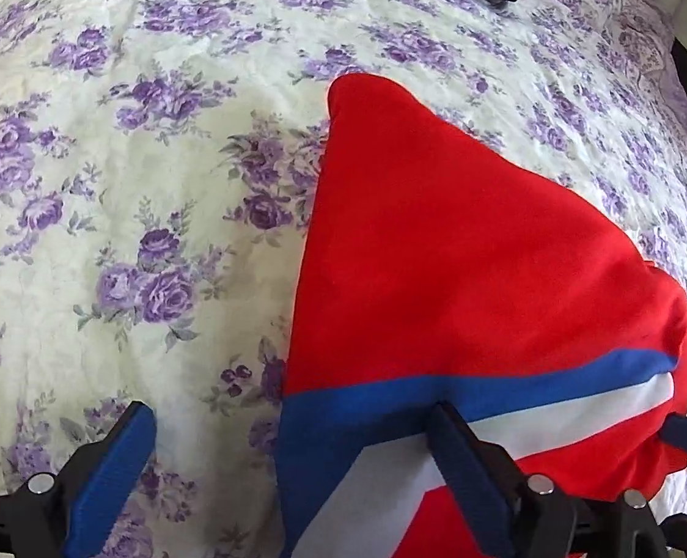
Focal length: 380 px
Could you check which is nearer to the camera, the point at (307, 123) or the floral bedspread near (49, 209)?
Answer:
floral bedspread near (49, 209)
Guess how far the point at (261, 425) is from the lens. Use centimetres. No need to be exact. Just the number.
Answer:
12
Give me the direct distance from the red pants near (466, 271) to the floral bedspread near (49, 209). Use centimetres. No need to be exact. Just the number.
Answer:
16
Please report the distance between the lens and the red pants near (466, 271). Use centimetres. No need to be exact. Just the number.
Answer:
12
